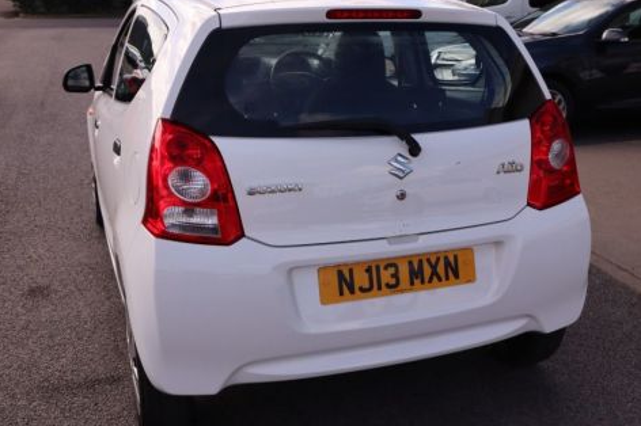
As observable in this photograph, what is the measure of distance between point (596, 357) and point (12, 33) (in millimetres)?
21862

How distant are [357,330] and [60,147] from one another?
21.1 feet

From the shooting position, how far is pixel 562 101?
9.01 meters

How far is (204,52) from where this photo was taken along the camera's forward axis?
2.98 meters

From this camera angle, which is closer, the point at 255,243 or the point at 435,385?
the point at 255,243

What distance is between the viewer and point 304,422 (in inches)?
136

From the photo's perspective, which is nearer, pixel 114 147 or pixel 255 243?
pixel 255 243

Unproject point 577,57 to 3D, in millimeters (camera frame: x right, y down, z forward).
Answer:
(2717, -1643, 8954)

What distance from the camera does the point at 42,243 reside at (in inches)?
222

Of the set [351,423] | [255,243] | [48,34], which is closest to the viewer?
[255,243]

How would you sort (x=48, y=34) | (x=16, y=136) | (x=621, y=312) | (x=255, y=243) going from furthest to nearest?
(x=48, y=34)
(x=16, y=136)
(x=621, y=312)
(x=255, y=243)

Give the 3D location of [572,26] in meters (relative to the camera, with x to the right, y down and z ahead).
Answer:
(2.78, -2.06, 9.35)

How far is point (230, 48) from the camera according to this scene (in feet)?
9.84

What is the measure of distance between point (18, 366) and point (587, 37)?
7.11m

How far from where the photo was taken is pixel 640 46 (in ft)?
30.4

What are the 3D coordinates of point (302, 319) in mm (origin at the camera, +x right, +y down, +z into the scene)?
(-60, 359, 2930)

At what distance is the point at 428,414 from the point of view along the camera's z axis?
351 centimetres

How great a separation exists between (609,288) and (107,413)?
2.81 meters

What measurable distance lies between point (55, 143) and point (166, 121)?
6.37 meters

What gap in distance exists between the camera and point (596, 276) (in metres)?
4.98

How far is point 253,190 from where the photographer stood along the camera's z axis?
2868 mm

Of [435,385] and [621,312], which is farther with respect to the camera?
[621,312]

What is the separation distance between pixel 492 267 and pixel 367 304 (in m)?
0.52
